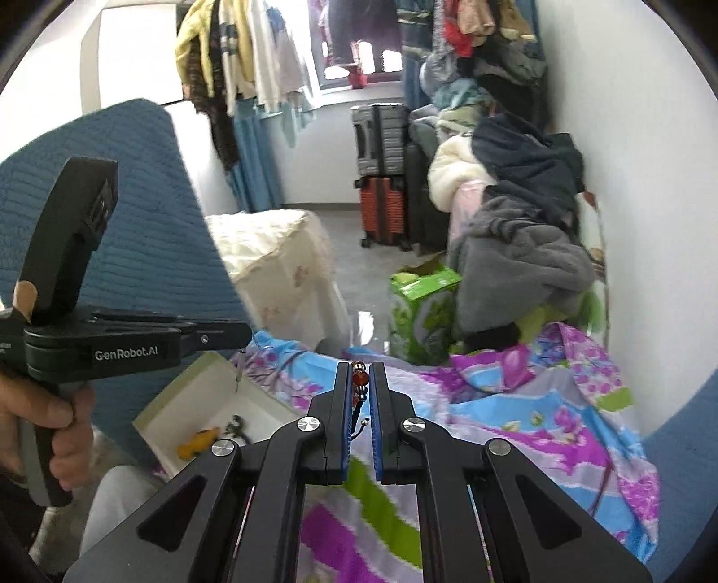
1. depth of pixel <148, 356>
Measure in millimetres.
About 91 millimetres.
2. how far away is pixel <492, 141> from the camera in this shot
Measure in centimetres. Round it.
About 67 centimetres.
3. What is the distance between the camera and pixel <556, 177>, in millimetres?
About 528 millimetres.
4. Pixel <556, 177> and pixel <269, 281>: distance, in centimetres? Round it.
About 77 centimetres.
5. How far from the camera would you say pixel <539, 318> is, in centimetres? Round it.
About 48 centimetres.
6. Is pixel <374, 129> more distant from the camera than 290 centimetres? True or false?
False.
